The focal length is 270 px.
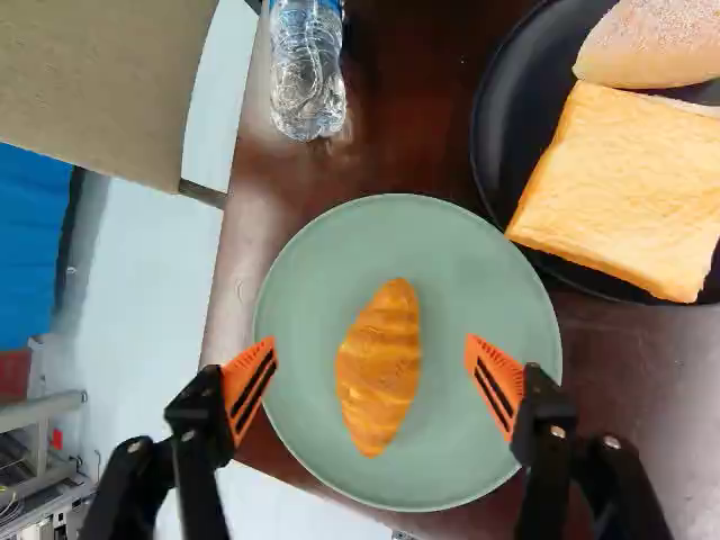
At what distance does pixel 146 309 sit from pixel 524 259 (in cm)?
164.2

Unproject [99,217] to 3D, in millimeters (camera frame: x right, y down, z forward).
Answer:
(-1453, -342, 1413)

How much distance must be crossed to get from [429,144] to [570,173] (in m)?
0.114

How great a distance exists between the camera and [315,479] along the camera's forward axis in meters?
0.248

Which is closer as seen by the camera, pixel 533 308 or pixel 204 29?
pixel 533 308

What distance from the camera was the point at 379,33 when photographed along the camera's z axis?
25.2cm

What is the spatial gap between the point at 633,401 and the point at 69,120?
0.745 metres

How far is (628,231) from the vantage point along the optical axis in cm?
16.0

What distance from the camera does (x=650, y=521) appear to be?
0.246ft

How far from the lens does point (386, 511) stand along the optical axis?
23.4 centimetres

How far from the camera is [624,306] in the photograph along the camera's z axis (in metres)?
0.193

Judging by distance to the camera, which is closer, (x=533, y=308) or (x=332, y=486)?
(x=533, y=308)

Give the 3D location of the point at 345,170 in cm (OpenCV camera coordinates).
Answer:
(-2.3, -10.6, 25.7)

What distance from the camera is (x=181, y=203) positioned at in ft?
4.102

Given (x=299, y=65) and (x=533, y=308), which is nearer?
(x=533, y=308)

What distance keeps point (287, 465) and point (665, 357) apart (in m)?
0.322

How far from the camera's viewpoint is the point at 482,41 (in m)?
0.226

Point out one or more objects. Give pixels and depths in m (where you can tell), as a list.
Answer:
- croissant (381,365): 0.199 m
- black plate (497,169): 0.212 m
- clear bottle (306,84)
- green plate (473,253): 0.209 m
